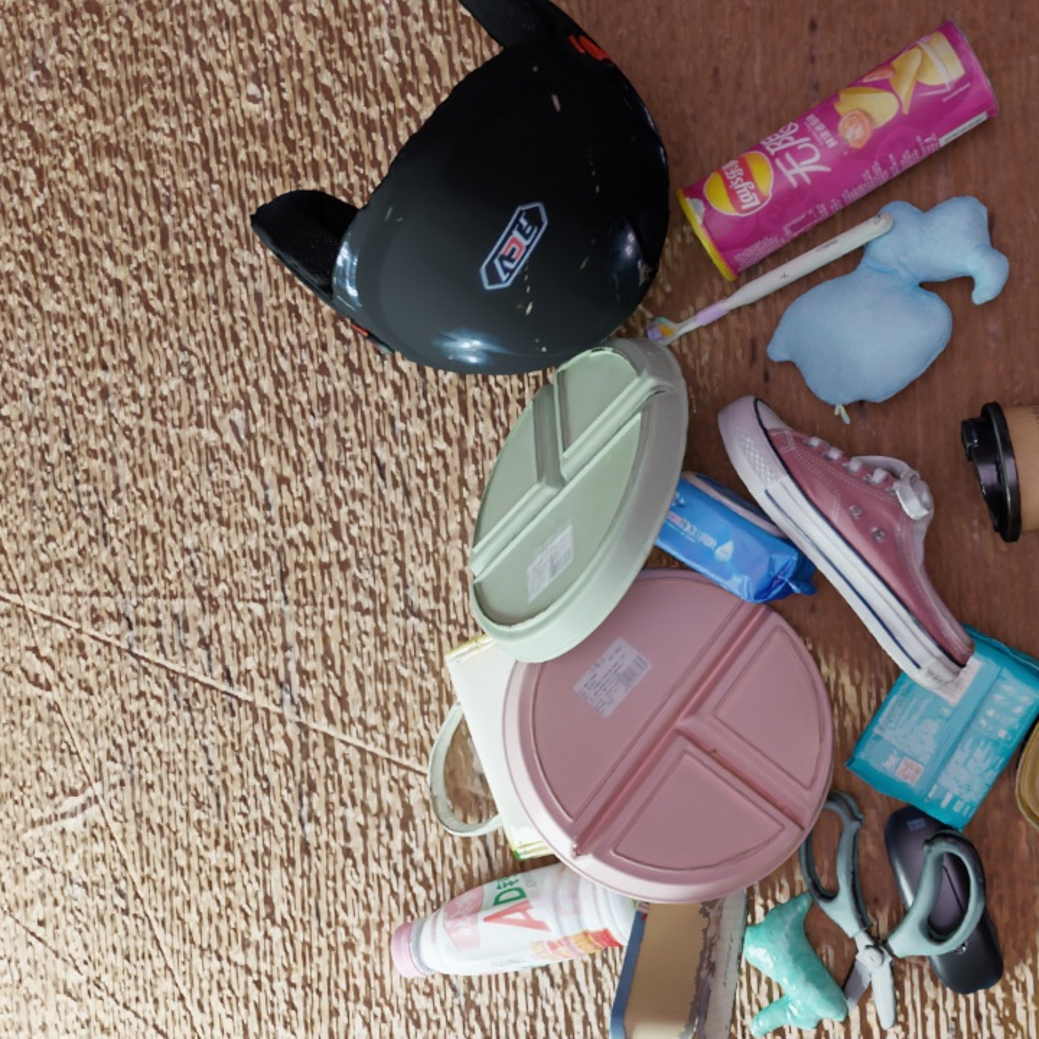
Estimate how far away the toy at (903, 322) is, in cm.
89.0
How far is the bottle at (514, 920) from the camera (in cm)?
95.2
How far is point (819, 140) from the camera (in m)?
0.850
